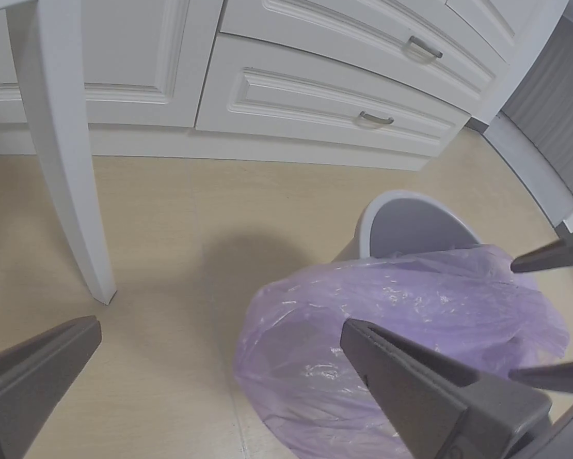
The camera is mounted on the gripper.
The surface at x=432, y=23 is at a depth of 402 mm.
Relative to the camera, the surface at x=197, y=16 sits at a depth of 271 mm.
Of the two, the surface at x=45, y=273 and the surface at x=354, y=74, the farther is the surface at x=354, y=74.
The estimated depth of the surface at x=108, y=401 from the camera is 241 mm.
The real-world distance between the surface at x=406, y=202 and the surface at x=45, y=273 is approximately 452 mm.
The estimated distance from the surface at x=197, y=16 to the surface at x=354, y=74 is 306 mm.
